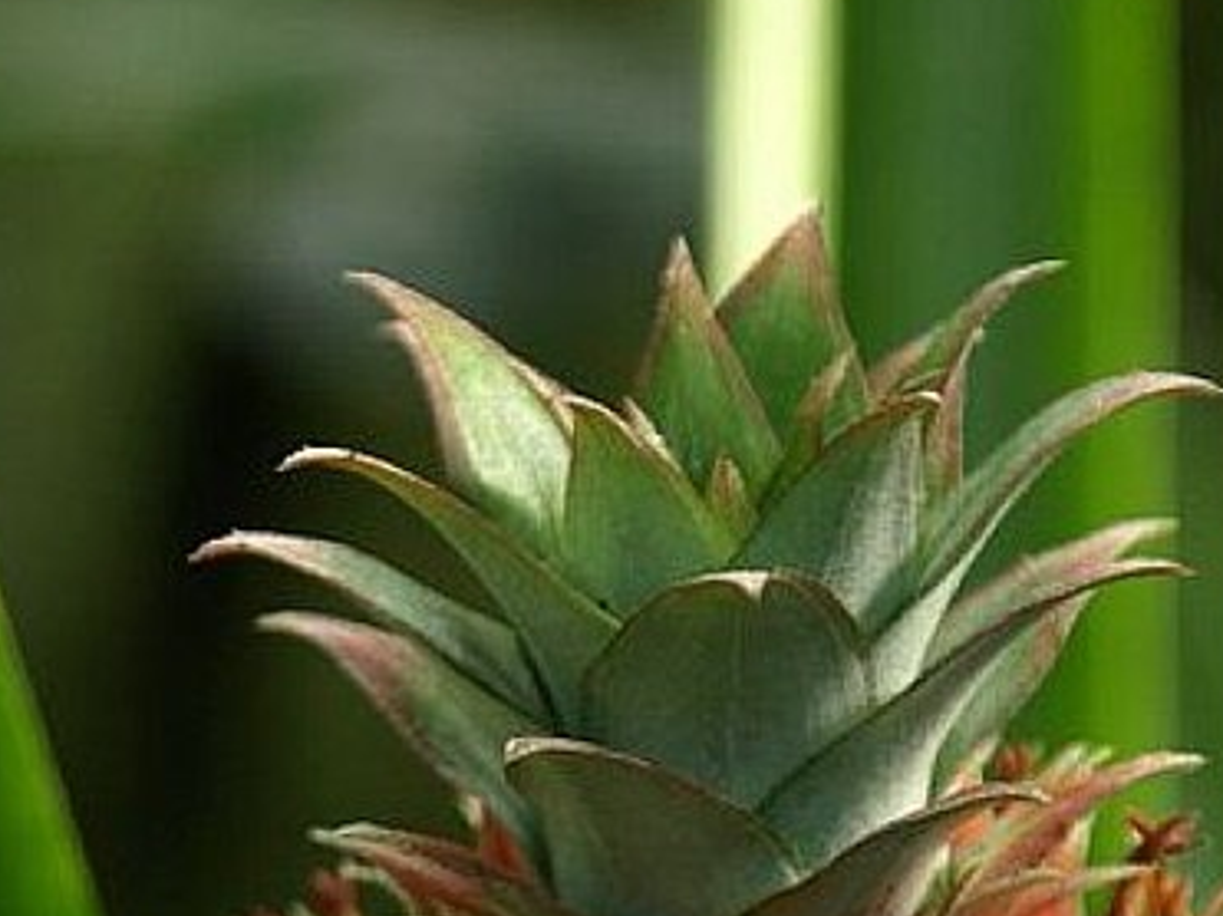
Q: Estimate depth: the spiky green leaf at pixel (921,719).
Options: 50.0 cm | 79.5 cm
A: 50.0 cm
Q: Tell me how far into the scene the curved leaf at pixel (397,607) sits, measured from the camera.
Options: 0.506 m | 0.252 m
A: 0.506 m
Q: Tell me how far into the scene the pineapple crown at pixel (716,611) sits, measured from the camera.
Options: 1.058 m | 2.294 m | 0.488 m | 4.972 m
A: 0.488 m
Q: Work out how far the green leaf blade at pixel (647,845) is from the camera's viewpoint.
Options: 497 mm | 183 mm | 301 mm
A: 497 mm
